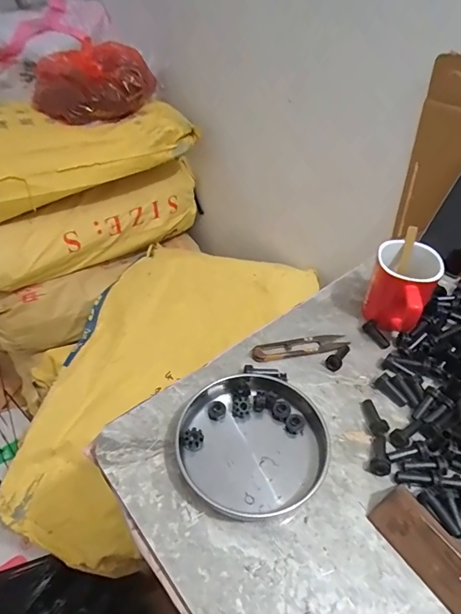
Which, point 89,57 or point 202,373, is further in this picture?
point 89,57

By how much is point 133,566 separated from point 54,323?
1.987 ft

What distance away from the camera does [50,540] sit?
809 mm

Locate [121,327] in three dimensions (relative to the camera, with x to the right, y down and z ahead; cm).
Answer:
(-26.5, 4.9, 100.6)

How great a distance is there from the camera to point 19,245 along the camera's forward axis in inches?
39.07

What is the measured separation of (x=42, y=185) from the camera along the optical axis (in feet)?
3.10

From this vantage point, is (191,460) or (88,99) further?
(88,99)

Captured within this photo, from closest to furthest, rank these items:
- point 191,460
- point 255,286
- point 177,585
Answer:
point 177,585 < point 191,460 < point 255,286

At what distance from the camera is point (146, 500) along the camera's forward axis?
0.38 m

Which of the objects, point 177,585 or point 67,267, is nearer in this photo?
point 177,585

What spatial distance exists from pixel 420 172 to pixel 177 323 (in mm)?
606

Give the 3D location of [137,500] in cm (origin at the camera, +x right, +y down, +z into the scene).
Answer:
(-8.4, 17.7, 37.6)

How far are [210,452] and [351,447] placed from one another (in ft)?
0.46

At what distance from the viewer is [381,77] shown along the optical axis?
1.26 meters

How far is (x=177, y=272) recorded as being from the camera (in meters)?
1.05

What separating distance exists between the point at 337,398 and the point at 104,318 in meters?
0.73

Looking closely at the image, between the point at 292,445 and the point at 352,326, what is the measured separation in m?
0.20

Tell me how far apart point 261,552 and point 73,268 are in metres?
0.90

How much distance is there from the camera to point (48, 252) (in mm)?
995

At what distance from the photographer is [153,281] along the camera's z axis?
3.452 feet

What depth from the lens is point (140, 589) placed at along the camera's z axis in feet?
3.08

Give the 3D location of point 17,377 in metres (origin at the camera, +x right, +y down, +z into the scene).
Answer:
(-0.741, 0.245, 1.432)

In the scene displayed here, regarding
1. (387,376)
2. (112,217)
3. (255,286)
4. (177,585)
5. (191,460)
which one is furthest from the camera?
(112,217)
